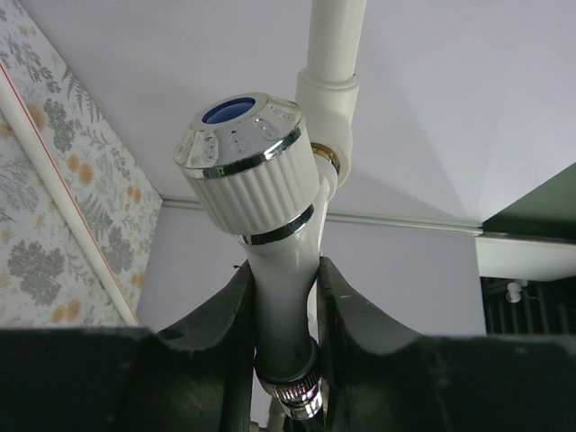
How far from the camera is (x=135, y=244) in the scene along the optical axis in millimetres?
839

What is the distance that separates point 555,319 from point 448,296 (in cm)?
175.2

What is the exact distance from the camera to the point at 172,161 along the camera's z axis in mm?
817

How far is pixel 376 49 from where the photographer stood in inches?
19.08

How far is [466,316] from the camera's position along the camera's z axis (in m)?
0.960

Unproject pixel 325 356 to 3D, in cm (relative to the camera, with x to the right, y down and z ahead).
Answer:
(0.9, 4.1, 10.2)

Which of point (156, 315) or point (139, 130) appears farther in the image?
point (156, 315)

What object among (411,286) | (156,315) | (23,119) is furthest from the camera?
(411,286)

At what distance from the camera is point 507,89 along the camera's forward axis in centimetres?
53.8

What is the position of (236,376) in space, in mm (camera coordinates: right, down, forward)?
(-12, 35, 76)

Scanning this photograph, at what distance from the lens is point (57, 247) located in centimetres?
55.4

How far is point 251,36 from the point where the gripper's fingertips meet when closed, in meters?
0.428

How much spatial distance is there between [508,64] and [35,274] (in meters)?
0.744

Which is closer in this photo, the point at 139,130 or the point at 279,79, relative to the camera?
the point at 279,79

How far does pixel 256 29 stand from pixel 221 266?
66.7 centimetres

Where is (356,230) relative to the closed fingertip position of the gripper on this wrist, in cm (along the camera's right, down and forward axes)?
(18.8, 2.1, 88.9)

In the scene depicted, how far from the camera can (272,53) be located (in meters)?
0.504

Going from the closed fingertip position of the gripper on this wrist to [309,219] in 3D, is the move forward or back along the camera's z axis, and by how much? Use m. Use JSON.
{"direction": "back", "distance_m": 0.039}

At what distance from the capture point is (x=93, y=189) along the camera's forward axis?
64.1cm

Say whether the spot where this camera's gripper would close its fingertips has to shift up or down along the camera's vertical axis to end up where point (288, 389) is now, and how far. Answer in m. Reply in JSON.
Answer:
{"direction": "down", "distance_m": 0.042}

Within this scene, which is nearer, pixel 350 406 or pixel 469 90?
pixel 350 406

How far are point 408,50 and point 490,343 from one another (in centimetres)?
52.9

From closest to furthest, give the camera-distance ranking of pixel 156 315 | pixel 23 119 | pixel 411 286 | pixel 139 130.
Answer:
pixel 23 119
pixel 139 130
pixel 156 315
pixel 411 286

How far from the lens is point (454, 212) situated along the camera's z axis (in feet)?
3.239

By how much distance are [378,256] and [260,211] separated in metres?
0.956

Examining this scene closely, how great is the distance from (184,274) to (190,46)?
0.637 m

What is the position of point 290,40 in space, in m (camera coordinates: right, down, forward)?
(-0.004, -0.242, 0.479)
